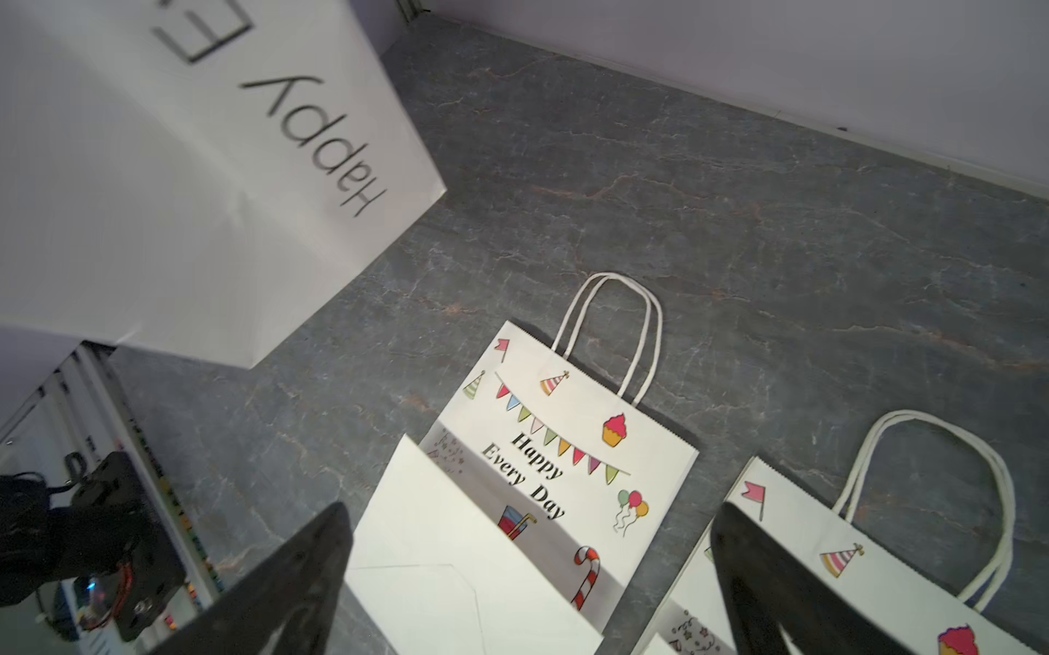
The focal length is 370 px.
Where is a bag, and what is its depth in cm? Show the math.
Location: (570, 471)
Endpoints: (433, 424), (652, 538)
Size in the image = sqrt((652 - 433)^2 + (538 - 424)^2) = 247 px
Physical size: about 21.6 cm
Distance = focal length * physical size / size in the image = 370 * 21.6 / 247 = 32.4 cm
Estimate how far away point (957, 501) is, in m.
0.258
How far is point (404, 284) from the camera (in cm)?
44.2
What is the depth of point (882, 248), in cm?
32.8
